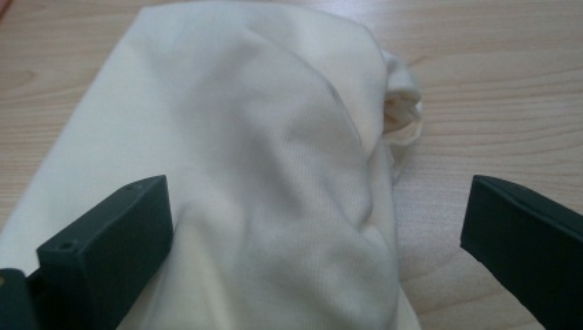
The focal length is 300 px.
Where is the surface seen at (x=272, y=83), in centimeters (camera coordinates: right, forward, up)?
(-0.5, 8.2, 2.2)

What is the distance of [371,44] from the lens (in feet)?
0.338

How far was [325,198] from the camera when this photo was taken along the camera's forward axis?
0.217 ft

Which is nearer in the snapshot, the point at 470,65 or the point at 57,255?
the point at 57,255

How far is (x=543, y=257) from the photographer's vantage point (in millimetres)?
64

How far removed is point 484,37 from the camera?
0.561 ft

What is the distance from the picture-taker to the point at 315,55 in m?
0.100

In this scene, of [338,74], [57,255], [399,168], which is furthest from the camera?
[399,168]

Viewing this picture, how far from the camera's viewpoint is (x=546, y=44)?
6.53 inches

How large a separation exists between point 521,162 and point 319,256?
12.8 centimetres

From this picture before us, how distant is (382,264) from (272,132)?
4.0 cm

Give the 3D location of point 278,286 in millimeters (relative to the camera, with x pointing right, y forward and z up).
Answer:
(-3, 64, -26)

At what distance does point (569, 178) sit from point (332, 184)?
0.131m

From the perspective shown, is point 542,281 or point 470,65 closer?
point 542,281

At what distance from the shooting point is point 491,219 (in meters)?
0.077

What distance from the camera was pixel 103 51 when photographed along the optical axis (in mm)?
187

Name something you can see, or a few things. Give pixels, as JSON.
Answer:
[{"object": "cloth", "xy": [261, 172]}]

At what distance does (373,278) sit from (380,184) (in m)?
0.033
